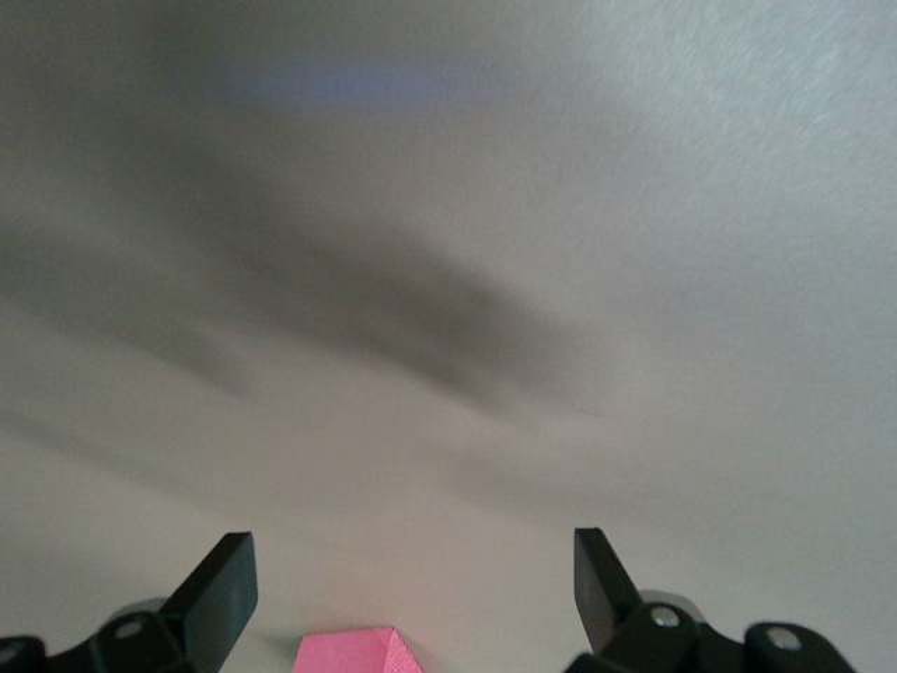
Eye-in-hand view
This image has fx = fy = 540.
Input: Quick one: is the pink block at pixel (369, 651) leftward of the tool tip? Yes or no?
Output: Yes
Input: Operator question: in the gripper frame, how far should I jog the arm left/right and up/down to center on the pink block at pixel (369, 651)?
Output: 1.3 in left / 4.8 in down
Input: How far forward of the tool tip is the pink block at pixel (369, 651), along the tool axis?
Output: 4.5 in
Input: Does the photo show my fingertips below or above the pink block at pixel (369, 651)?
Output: Above
